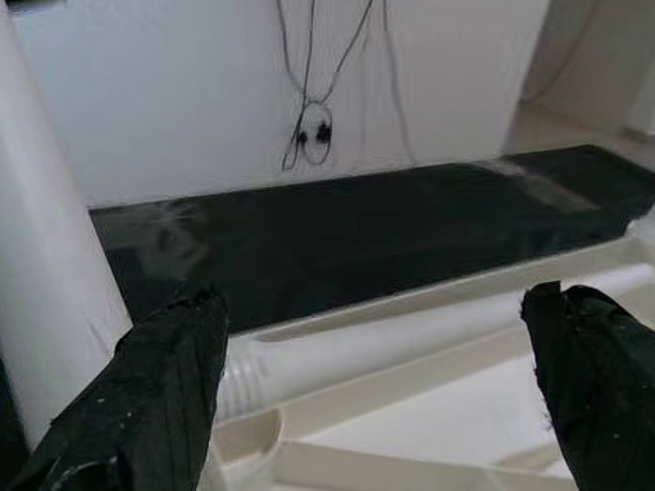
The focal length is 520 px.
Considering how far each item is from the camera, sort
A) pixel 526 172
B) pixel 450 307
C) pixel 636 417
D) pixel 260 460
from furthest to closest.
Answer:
1. pixel 526 172
2. pixel 450 307
3. pixel 260 460
4. pixel 636 417

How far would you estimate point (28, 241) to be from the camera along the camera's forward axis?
0.17 metres

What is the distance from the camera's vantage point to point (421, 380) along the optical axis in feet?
1.03

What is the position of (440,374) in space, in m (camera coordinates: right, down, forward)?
(0.071, 0.081, 0.323)

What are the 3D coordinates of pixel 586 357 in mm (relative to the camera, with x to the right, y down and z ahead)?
(39, 17, 78)

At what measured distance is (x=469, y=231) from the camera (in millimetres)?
516

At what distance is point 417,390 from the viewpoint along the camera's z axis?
12.33 inches

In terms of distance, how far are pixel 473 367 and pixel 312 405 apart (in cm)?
12.1

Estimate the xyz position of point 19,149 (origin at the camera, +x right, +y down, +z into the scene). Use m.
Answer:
(-0.106, -0.033, 0.180)

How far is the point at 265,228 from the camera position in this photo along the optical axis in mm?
474

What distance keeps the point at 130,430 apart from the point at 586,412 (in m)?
0.07

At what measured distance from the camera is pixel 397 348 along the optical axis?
0.31 m

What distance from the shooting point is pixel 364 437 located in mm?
280

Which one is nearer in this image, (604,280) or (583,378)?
(583,378)

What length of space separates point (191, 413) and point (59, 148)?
0.15m

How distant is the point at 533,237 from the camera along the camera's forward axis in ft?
1.71

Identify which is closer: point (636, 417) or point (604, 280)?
point (636, 417)

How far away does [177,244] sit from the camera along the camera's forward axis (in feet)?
1.43

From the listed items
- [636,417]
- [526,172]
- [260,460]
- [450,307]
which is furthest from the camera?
[526,172]

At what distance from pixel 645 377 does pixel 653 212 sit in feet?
1.60

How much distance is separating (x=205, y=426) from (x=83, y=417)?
2.8 cm

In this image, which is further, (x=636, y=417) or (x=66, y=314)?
(x=66, y=314)

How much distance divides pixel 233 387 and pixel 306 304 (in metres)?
0.14
